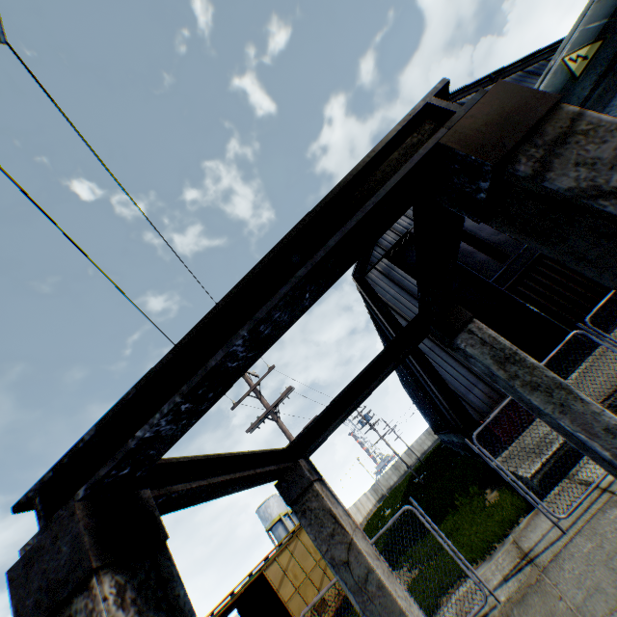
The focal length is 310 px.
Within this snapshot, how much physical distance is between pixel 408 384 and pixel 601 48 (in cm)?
3530

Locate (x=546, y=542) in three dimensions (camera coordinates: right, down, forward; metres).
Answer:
(4.81, 4.73, 6.25)

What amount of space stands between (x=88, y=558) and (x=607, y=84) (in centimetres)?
329

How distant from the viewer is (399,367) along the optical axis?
29672 millimetres

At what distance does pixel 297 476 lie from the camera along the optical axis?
9.48 feet

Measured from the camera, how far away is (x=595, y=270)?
1044 millimetres

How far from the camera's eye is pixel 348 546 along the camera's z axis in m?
2.57

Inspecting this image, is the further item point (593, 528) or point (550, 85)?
point (593, 528)

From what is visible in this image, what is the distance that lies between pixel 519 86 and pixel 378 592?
3276 mm

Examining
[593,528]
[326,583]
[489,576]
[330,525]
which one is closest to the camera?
[330,525]

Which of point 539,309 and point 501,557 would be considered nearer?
point 501,557

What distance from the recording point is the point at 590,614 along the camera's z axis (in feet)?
13.6

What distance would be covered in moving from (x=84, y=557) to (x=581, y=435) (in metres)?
3.11

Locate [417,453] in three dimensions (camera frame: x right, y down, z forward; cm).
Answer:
(2485, 3295, 7006)

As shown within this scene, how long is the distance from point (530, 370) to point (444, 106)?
2.35 m

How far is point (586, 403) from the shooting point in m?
2.40

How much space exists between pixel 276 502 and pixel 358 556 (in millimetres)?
54820

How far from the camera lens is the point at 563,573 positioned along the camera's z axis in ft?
16.9

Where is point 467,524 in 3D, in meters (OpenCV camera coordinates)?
(5.42, 7.40, 10.55)

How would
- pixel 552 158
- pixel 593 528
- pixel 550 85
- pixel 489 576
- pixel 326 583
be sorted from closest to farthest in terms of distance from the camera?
pixel 552 158, pixel 550 85, pixel 593 528, pixel 489 576, pixel 326 583

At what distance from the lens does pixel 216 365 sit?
3.64ft

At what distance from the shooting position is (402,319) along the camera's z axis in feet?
55.9
